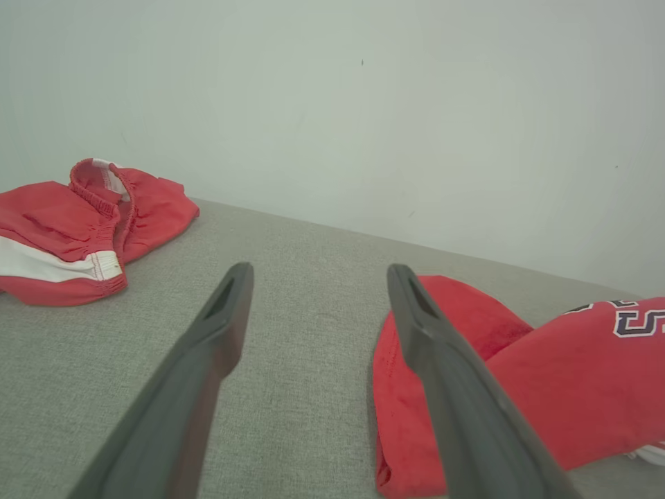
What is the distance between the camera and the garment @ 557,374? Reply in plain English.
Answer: Roughly 27.0 cm.
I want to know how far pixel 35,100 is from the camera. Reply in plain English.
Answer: Somewhere near 55.6 cm.
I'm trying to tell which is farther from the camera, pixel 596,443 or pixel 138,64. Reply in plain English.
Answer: Pixel 138,64 is further away.
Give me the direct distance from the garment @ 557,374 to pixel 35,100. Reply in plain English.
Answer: approx 84.9 cm
